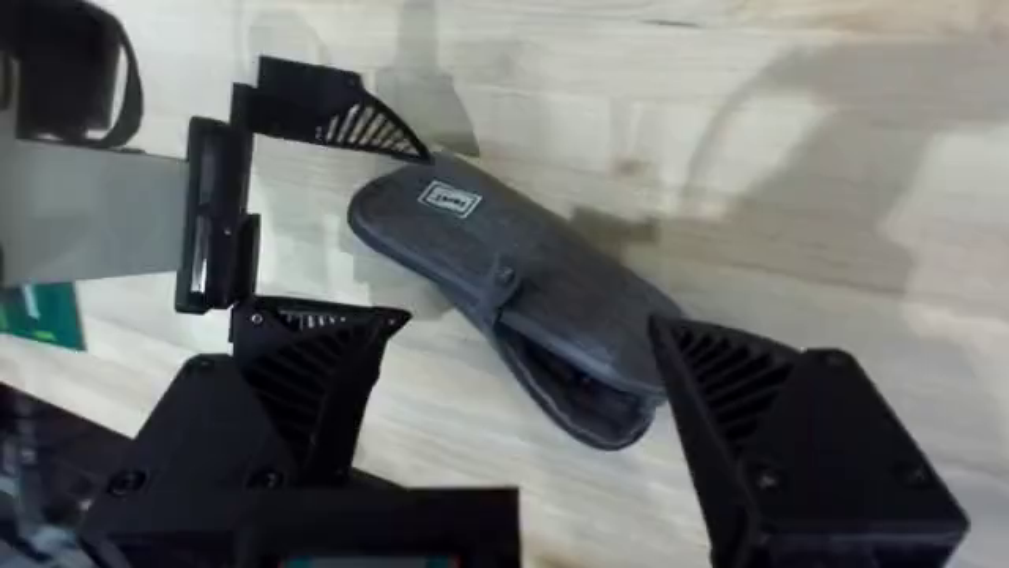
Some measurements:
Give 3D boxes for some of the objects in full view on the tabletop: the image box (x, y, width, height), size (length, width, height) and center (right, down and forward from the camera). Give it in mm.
gray fabric pouch: [348, 153, 333, 297], [214, 72, 98], [15, -6, 349] mm

